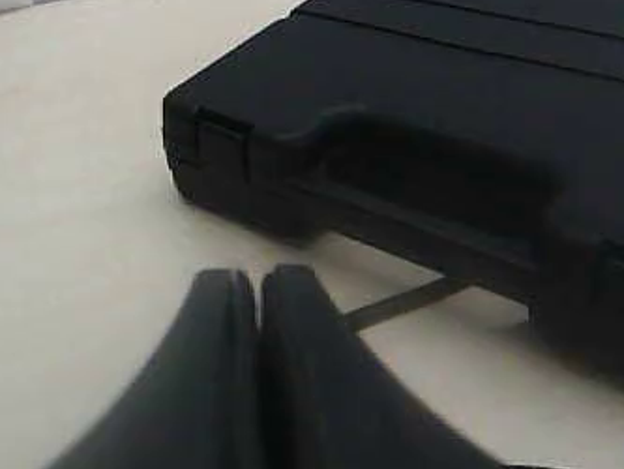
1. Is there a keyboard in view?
Nope.
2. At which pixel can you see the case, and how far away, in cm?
column 536, row 154, 36.3 cm
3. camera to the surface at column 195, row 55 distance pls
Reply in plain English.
Close to 56.9 cm.
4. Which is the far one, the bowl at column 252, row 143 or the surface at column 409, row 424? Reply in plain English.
No bowl in view, so I can't say.
